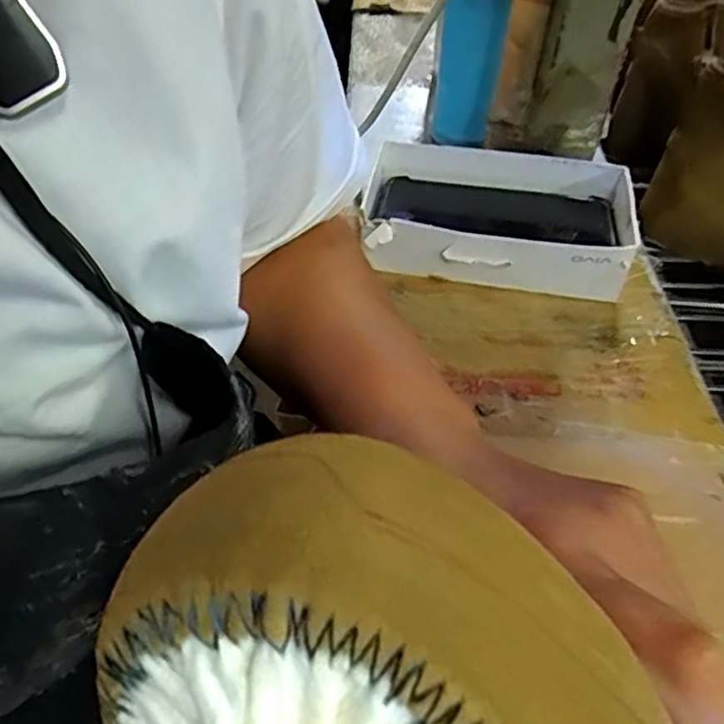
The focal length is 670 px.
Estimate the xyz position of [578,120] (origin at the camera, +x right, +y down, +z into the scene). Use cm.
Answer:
(15.2, -17.0, 46.9)

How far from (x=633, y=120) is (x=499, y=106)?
6.46 inches

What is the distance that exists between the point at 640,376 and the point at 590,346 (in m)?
0.04

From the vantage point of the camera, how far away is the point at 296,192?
320 millimetres

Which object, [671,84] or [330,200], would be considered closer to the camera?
[330,200]

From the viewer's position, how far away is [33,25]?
0.546ft

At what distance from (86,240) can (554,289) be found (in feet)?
1.13

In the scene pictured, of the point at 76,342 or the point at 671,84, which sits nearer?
the point at 76,342

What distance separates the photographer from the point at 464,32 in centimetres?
53.8

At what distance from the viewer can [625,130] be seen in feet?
1.99

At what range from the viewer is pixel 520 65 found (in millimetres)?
475

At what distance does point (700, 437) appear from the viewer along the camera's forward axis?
1.295 ft

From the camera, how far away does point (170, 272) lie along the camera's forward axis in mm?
216

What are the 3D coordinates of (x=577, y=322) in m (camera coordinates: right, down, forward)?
(0.146, -0.027, 0.452)

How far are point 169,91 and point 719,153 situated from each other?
0.44 meters

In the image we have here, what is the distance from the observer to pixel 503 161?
49.0cm

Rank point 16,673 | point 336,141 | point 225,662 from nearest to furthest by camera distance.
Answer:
1. point 225,662
2. point 16,673
3. point 336,141

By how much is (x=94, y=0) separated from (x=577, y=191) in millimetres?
403

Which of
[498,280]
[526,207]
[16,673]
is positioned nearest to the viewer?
[16,673]

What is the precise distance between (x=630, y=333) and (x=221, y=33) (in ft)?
1.13

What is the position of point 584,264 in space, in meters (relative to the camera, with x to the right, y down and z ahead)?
(0.148, -0.065, 0.445)

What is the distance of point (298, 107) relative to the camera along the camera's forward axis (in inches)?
10.94

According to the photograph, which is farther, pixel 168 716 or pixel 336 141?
pixel 336 141
